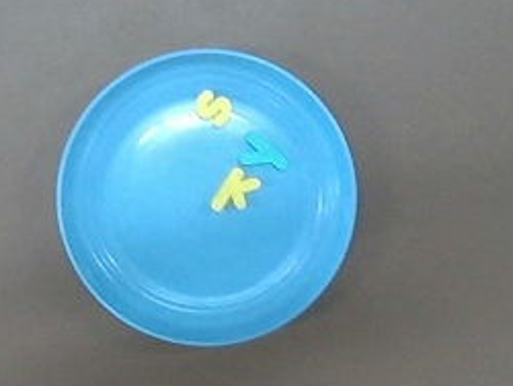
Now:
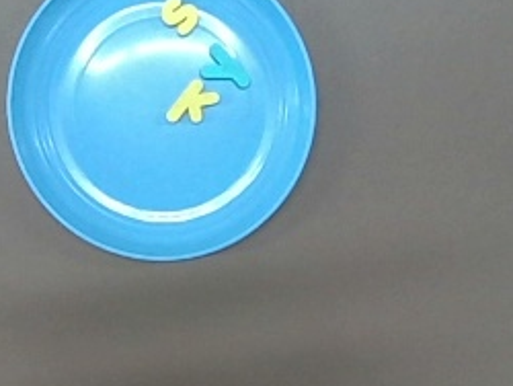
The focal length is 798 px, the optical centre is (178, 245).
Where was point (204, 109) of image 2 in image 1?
[247, 196]
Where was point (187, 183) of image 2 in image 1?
[237, 266]
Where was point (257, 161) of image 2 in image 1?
[301, 240]
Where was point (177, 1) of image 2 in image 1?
[210, 94]
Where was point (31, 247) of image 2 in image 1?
[93, 342]
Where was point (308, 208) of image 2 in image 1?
[356, 275]
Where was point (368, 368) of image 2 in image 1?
out of view
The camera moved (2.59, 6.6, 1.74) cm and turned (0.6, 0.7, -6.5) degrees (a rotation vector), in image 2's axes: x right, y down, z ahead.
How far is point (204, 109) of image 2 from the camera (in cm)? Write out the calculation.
Same point in image 1: (247, 196)
Lens distortion: small
Without the rotation = (247, 196) rotated by (-0.6, -0.7, 6.5) degrees = (242, 212)
Shift in y = 212 − 109 = 103 px
Pixels from centre = 212 − 245 = -33 px
Depth = (focal length × move down − pixels from centre × move ahead) / shift = (798 × 6.6 − (-33) × 1.74) / 103 = (5266.8 − (-57.42)) / 103 = 5324.22 / 103 = 51.7 cm
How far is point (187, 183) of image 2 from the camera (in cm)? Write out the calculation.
Same point in image 1: (237, 266)
Lens distortion: small
Without the rotation = (237, 266) rotated by (-0.6, -0.7, 6.5) degrees = (224, 280)
Shift in y = 280 − 183 = 97 px
Pixels from centre = 280 − 245 = 35 px
Depth = (focal length × move down − pixels from centre × move ahead) / shift = (798 × 6.6 − 35 × 1.74) / 97 = (5266.8 − 60.9) / 97 = 5205.9 / 97 = 53.7 cm
